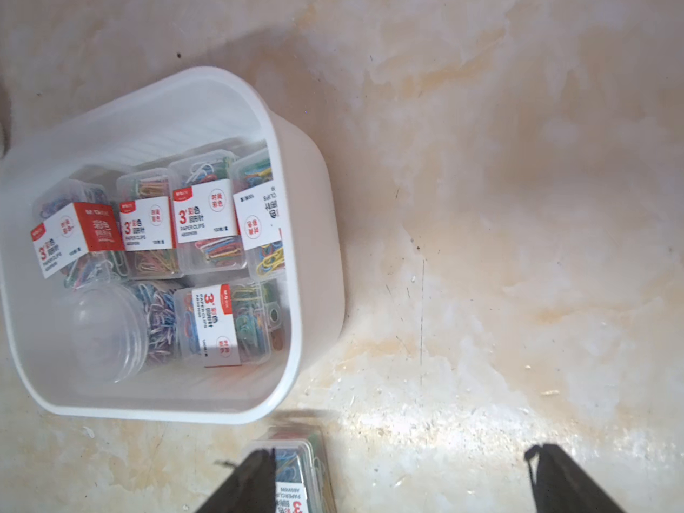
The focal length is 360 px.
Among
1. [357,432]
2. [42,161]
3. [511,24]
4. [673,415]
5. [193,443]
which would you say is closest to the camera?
[673,415]

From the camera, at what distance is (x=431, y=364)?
0.676 feet

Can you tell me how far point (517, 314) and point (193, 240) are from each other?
20.6cm

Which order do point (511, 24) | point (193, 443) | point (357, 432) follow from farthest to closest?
point (193, 443) → point (357, 432) → point (511, 24)

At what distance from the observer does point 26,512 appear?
44.0 cm

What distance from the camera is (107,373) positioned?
0.838 feet

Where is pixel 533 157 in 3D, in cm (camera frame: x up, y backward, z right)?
(4.8, -17.5, 9.8)

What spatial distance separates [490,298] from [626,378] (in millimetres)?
74

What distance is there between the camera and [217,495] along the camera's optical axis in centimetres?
8.0

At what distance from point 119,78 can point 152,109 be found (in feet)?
0.47

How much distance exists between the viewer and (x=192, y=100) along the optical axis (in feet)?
0.69

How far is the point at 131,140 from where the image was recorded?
0.25 m

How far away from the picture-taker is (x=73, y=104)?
14.18 inches

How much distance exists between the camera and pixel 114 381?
0.26 m

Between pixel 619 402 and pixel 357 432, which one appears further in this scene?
pixel 357 432

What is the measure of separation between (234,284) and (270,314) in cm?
2.9

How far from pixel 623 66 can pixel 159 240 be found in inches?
11.39

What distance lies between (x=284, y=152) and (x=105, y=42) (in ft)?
0.83

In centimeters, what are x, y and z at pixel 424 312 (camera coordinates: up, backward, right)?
(-3.1, -20.7, 4.9)

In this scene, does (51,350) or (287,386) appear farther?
(51,350)

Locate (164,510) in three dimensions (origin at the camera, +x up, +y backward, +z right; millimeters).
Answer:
(-202, -330, -147)

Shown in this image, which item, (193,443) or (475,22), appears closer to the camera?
(475,22)

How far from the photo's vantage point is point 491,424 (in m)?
0.19
